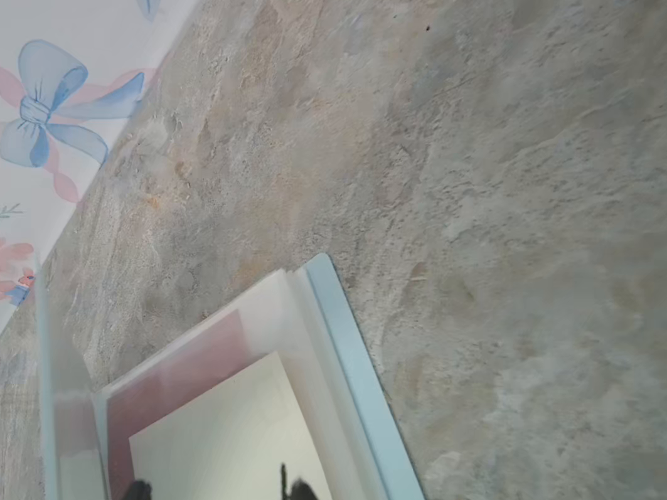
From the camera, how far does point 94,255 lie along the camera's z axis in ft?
1.372

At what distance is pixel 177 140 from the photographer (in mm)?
357

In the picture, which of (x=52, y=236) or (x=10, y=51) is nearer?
(x=10, y=51)

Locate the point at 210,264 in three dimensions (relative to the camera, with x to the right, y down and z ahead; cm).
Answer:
(-9.3, 1.0, 30.2)

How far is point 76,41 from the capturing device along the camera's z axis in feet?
1.154

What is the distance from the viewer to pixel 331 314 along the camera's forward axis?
239 mm

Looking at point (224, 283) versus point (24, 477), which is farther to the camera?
point (24, 477)

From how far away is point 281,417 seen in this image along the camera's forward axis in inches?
9.34

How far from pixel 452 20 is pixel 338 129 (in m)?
0.072

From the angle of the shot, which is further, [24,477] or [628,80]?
[24,477]

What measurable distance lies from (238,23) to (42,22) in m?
0.178

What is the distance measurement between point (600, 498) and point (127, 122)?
46.0cm

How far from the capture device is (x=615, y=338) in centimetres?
17.6

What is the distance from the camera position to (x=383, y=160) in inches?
9.41

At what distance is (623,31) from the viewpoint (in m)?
0.193

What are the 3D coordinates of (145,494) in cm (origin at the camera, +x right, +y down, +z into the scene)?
(-4.0, 4.9, 8.2)

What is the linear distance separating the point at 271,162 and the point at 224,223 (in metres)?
0.055
